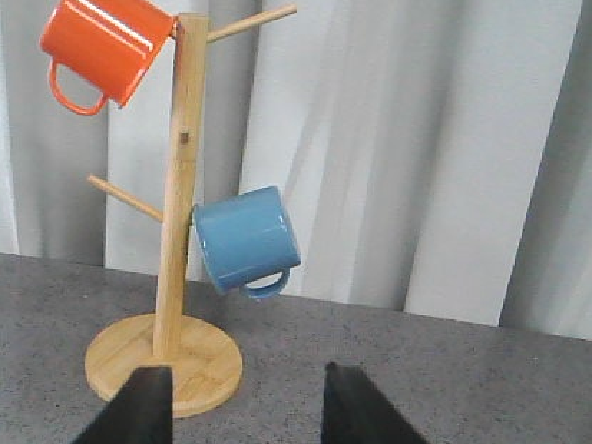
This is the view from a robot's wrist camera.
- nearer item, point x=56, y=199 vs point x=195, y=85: point x=195, y=85
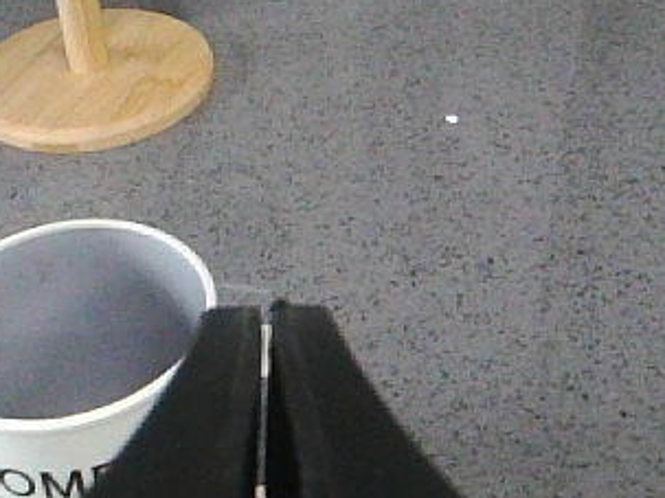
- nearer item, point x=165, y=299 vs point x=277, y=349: point x=277, y=349
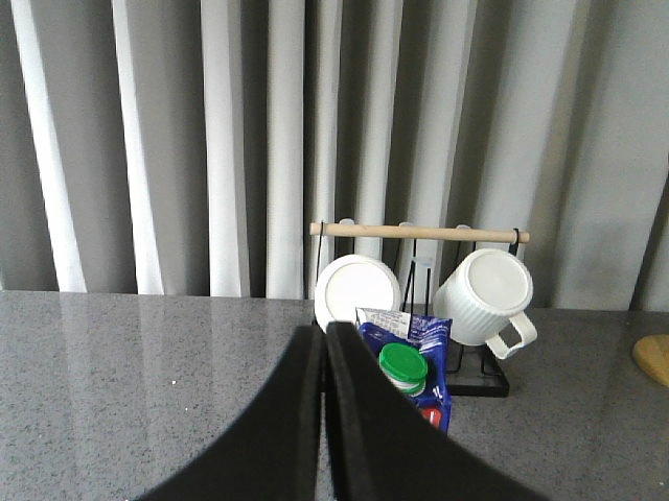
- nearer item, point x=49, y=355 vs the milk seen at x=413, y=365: the milk seen at x=413, y=365
